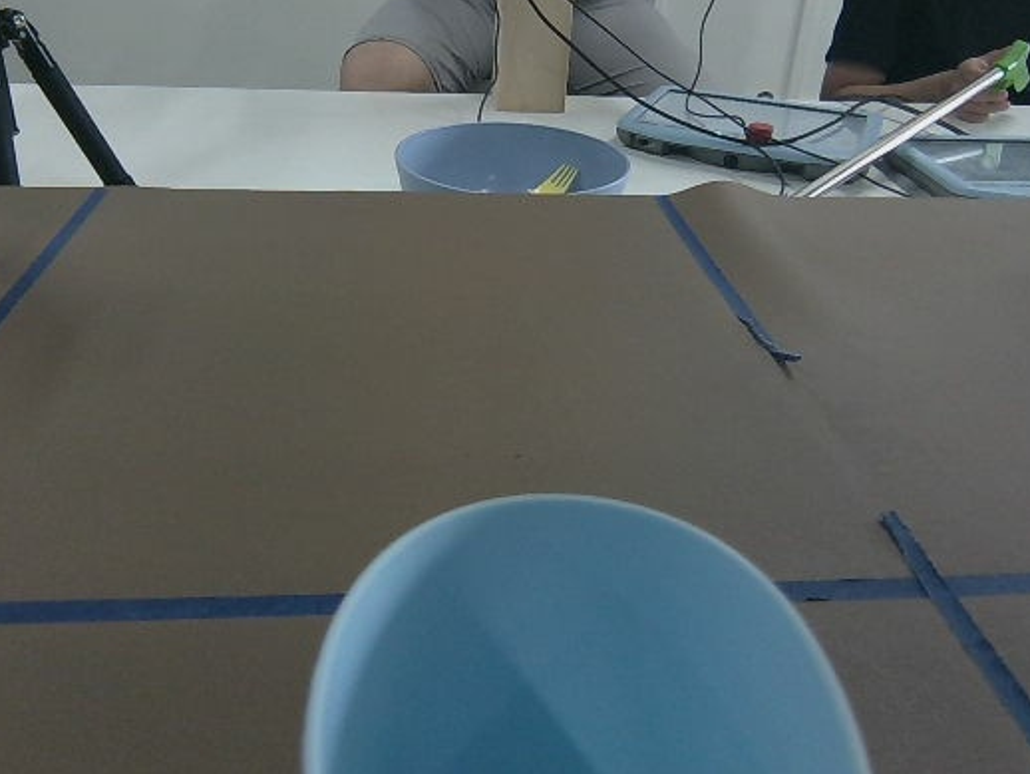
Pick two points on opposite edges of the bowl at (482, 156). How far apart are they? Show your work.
Real size: about 19.6 cm
Edge pixels: (396, 156), (627, 159)
Size in pixels = sqrt((627 - 396)^2 + (159 - 156)^2) = 231 px
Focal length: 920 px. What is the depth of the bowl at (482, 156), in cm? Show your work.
Distance from the camera = focal length * real size / size in pixels = 920 * 19.6 / 231 = 78.1 cm
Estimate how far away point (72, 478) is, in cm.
36.7
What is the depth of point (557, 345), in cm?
47.9
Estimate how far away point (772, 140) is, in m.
1.053
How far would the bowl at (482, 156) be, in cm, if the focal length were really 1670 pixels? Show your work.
Distance from the camera = focal length * real size / size in pixels = 1670 * 19.6 / 231 = 141.7 cm
